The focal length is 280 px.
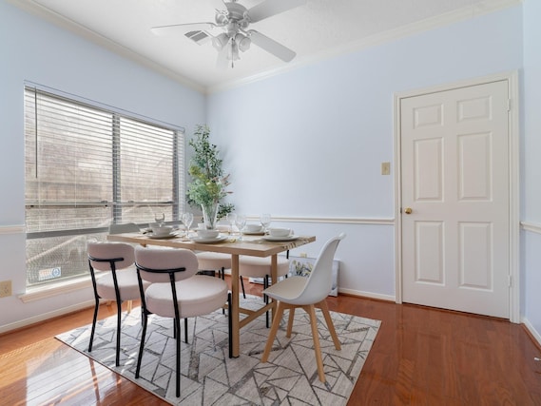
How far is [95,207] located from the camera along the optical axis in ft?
9.00

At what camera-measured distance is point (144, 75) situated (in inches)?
125

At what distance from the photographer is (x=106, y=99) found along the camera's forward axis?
9.21ft

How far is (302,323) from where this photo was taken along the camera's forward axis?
2.30 metres

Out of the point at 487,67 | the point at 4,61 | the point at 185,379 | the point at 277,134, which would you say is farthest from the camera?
the point at 277,134

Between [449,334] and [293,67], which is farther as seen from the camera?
[293,67]

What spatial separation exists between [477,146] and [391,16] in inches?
54.6

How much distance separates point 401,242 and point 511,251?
0.80m

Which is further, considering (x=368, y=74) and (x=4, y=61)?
(x=368, y=74)

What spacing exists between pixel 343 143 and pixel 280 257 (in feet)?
4.70

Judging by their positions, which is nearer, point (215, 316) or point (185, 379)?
point (185, 379)

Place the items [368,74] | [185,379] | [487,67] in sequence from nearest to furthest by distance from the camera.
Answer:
[185,379], [487,67], [368,74]

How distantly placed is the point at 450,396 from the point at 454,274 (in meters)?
1.38

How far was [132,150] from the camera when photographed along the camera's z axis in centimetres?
313

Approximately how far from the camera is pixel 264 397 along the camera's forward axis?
141 cm

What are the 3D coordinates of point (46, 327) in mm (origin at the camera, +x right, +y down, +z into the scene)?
(-1833, 1016, 2190)

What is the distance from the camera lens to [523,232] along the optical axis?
2.32 meters

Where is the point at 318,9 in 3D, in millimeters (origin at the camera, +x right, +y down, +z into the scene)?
(411, -1656, 2407)

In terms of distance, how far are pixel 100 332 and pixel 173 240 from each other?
1001 millimetres

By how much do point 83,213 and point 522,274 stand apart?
3910 mm

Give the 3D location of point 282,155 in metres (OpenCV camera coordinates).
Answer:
(0.15, -0.59, 3.47)

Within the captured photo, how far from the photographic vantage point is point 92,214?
2.72 meters

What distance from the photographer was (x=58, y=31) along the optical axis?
241 centimetres
